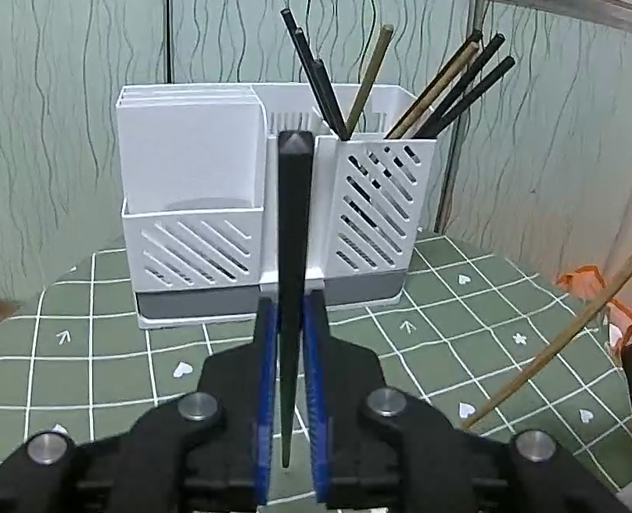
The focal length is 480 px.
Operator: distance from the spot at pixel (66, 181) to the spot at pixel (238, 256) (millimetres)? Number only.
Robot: 528
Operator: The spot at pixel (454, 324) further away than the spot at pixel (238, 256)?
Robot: yes
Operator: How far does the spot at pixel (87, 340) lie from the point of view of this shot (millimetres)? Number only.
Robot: 364
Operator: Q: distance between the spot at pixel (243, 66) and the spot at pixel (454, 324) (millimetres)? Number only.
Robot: 468
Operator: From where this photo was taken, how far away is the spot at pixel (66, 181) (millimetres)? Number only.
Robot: 732
